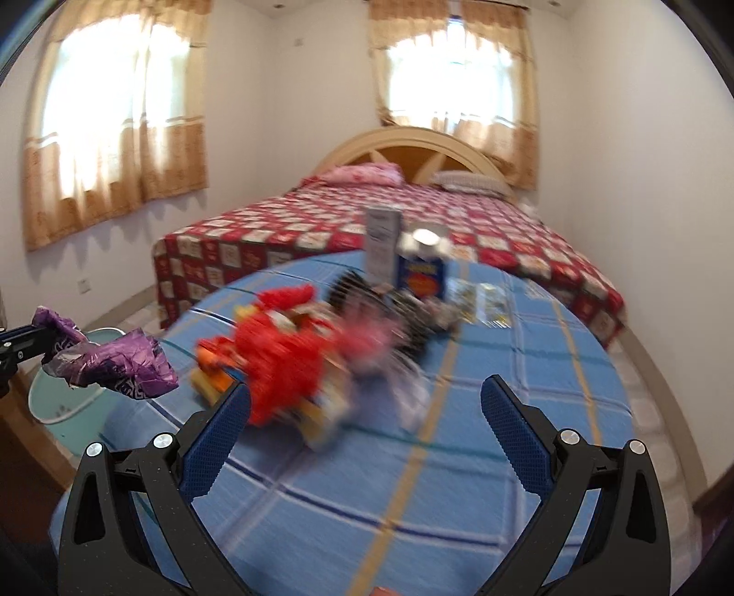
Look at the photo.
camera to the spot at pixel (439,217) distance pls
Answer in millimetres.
1035 mm.
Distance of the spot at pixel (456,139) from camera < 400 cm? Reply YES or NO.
YES.
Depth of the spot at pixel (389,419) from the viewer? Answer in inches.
8.8 in.
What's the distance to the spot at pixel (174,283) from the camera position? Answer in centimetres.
101.5 cm.
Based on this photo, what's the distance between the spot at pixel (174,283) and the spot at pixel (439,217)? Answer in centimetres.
112.6 cm.
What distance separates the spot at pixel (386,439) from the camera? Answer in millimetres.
204 mm.
